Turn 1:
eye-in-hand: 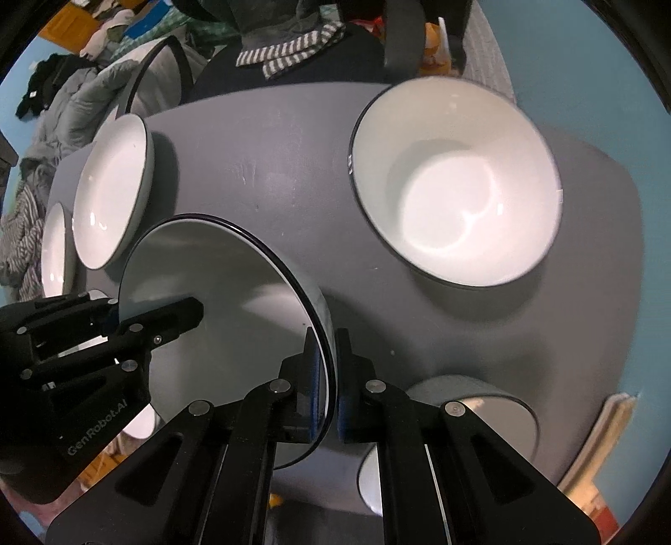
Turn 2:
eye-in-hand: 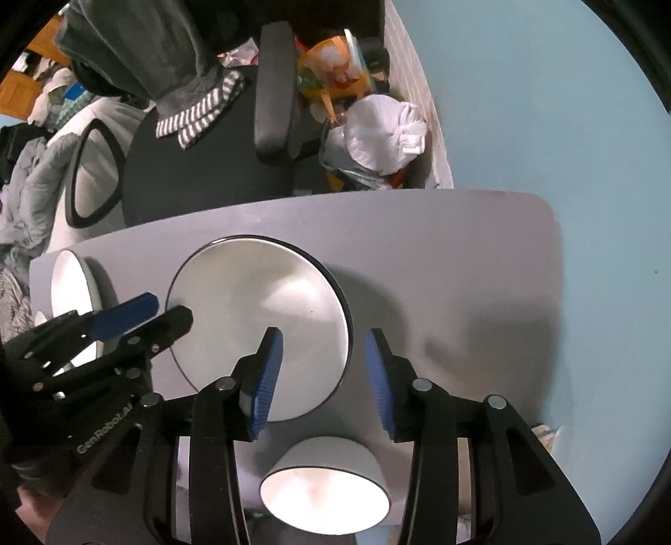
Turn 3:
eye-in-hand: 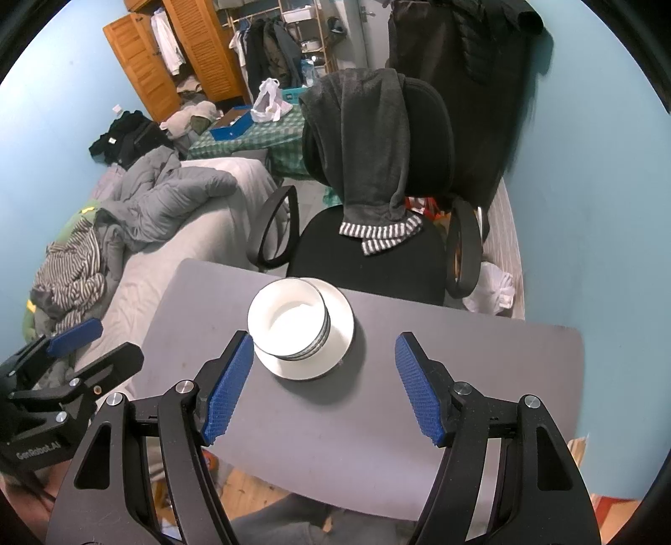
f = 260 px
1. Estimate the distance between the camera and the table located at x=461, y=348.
Approximately 38.0 centimeters
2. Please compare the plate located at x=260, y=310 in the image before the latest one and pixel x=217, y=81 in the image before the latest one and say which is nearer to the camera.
The plate located at x=260, y=310 in the image before the latest one
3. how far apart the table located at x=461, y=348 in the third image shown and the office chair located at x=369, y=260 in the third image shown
Approximately 41.9 centimeters
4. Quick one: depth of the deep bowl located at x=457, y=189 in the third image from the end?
Approximately 14.5 centimeters
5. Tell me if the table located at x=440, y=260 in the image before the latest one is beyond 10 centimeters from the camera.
Yes
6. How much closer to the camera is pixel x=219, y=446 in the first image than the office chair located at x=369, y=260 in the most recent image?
69.1 centimeters
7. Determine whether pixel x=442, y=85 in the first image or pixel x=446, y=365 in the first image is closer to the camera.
Pixel x=442, y=85 in the first image
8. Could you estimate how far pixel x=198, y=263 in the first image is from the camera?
Approximately 12.6 centimeters
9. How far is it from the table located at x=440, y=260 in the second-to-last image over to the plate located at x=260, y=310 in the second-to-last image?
Approximately 13.8 centimeters
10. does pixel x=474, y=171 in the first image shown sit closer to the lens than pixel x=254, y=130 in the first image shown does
Yes
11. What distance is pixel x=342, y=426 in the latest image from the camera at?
Approximately 36.0 centimeters
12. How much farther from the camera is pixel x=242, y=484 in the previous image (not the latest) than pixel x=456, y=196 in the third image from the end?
8.1 centimeters
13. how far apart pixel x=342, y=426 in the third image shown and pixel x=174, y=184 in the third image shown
Approximately 106.4 centimeters
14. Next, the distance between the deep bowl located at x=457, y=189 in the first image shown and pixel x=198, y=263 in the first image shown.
Approximately 16.2 centimeters
